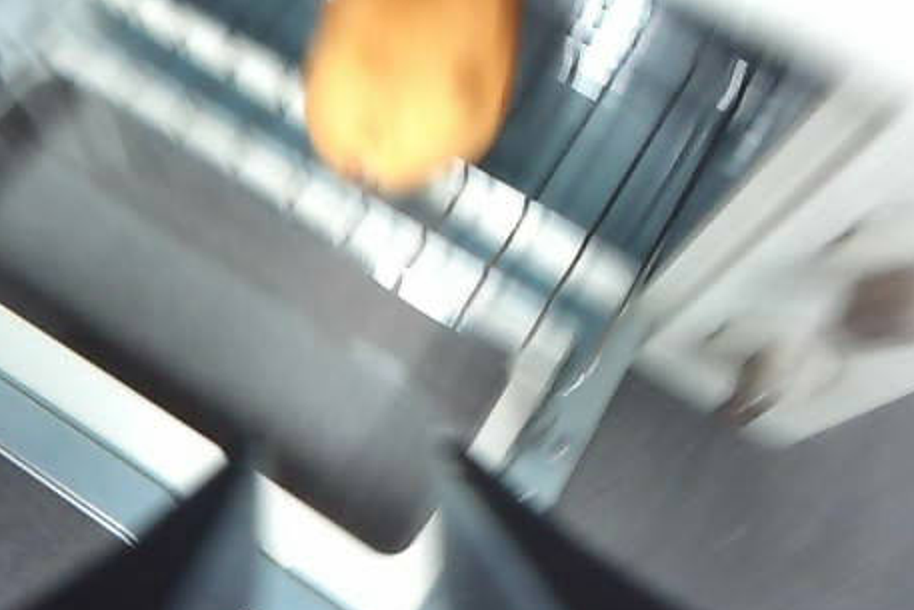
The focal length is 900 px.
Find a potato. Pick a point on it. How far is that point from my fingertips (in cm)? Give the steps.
Where the fingertips would meet: at (361, 454), depth ≈ 13.4 cm
Potato: at (411, 45), depth ≈ 26.6 cm
Ahead = object depth - fingertip depth = 26.6 - 13.4 = 13.2 cm
Right of the fingertips ≈ 1.5 cm
Down from the fingertips ≈ -9.6 cm
Distance = √(ahead² + right² + down²) = √(13.2² + 1.5² + (-9.6)²) = 16.4 cm
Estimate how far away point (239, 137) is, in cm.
33.9
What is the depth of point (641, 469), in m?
0.35
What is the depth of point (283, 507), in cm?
29.7
